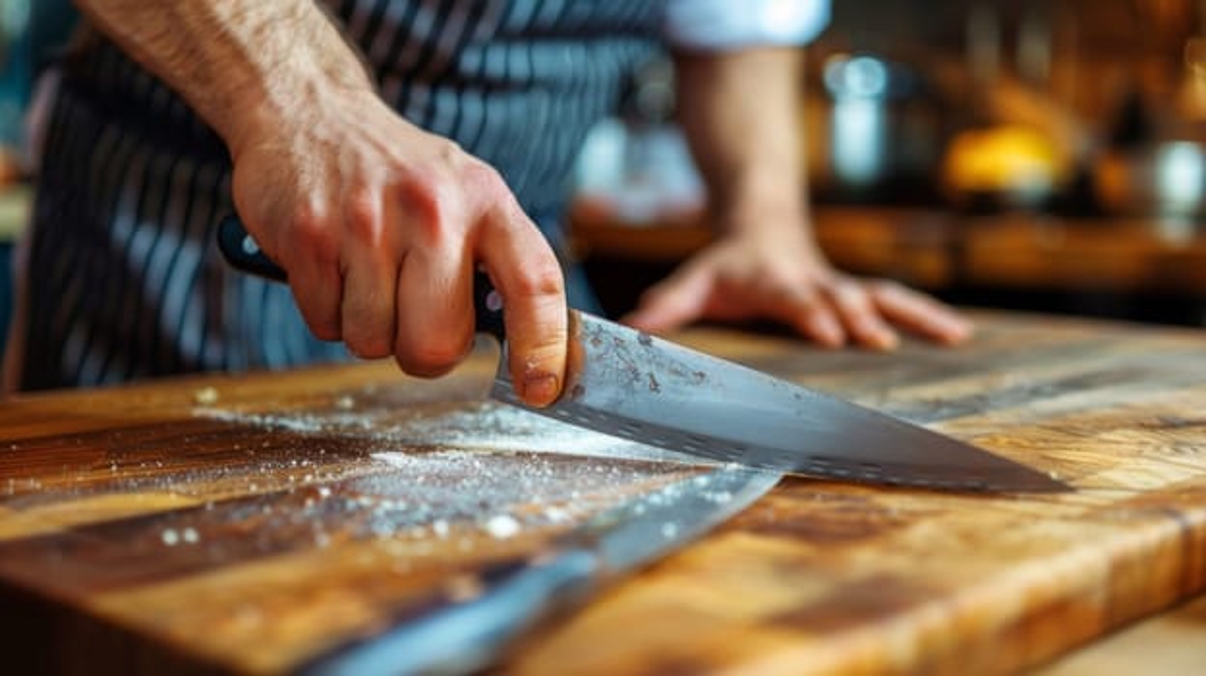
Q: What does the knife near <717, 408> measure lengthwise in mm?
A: 320
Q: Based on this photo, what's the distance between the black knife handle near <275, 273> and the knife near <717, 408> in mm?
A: 178
